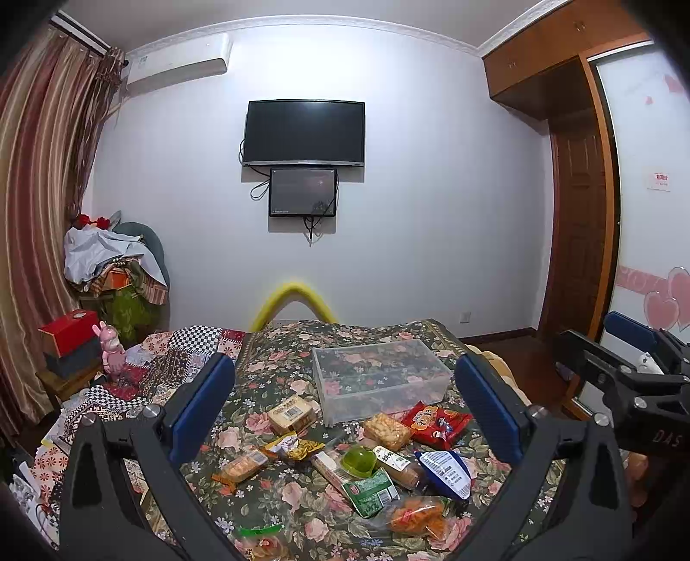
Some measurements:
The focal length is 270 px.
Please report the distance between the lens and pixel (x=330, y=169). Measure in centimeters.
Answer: about 145.2 cm
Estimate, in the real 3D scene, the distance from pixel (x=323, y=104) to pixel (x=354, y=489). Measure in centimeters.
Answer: about 171.9 cm
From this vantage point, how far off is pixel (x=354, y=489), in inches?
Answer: about 10.0 in
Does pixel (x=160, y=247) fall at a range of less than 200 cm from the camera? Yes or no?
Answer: yes
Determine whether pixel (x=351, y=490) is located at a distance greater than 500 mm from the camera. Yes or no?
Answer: no
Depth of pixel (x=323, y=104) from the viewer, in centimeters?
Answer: about 135.0 cm
